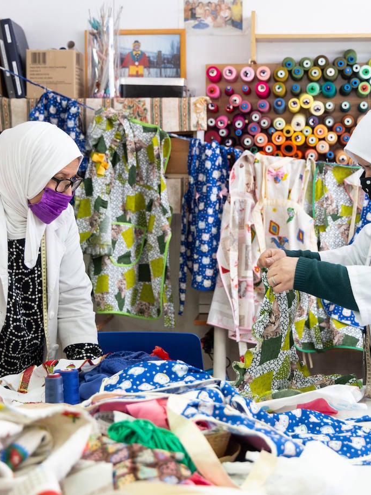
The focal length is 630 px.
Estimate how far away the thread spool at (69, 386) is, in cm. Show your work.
Endpoints: (67, 369), (72, 404)
Actual span ≈ 9.7 cm
Span in pixels = √((72 − 67)² + (404 − 369)²) = 35 px
Distance from the camera = focal length × actual span / span in pixels = 630 × 9.7 / 35 = 174.6 cm
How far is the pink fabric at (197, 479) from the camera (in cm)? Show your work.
Endpoints: (181, 483), (213, 484)
Actual span ≈ 5.2 cm
Span in pixels = √((213 − 181)² + (484 − 483)²) = 32 px
Distance from the camera = focal length × actual span / span in pixels = 630 × 5.2 / 32 = 102.4 cm
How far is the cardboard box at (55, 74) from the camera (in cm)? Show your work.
Endpoints: (26, 74), (84, 74)
Actual span ≈ 33.4 cm
Span in pixels = 84 − 26 = 58 px
Distance from the camera = focal length × actual span / span in pixels = 630 × 33.4 / 58 = 362.8 cm
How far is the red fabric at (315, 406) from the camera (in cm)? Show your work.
Endpoints: (298, 404), (337, 412)
Actual span ≈ 11.0 cm
Span in pixels = √((337 − 298)² + (412 − 404)²) = 40 px
Distance from the camera = focal length × actual span / span in pixels = 630 × 11.0 / 40 = 173.2 cm
